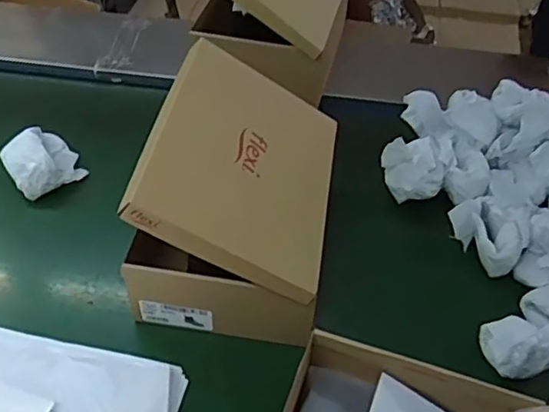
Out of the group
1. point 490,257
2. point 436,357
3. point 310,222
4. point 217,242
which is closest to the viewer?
point 217,242

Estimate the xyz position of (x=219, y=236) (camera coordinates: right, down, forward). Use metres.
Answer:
(-0.067, 0.037, 0.721)

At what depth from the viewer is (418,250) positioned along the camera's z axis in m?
1.028

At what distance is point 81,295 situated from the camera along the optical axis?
878 mm

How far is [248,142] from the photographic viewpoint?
827 millimetres

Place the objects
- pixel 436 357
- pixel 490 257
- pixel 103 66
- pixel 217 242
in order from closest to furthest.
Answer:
pixel 217 242 → pixel 490 257 → pixel 436 357 → pixel 103 66

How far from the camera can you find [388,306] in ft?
3.718

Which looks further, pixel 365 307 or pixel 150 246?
pixel 365 307

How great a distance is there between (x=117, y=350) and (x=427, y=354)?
578 millimetres

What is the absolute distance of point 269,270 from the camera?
0.725 meters

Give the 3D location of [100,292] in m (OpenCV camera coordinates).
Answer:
(-0.258, 0.129, 0.882)

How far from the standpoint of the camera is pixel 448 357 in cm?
106.9

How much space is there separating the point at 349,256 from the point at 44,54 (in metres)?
1.018

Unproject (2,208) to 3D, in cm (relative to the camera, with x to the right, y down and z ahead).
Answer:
(-45.9, 0.5, 99.7)

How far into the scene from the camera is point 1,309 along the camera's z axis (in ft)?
2.821

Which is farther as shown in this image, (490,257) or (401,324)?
(401,324)

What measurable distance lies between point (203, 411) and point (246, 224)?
24.6 cm

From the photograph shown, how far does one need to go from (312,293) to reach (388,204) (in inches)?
13.87

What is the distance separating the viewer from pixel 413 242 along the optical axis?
102.8 cm

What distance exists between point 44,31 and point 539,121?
4.082 feet

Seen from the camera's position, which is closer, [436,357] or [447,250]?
[447,250]

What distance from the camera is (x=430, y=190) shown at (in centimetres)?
98.4

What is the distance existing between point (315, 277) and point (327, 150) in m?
0.227
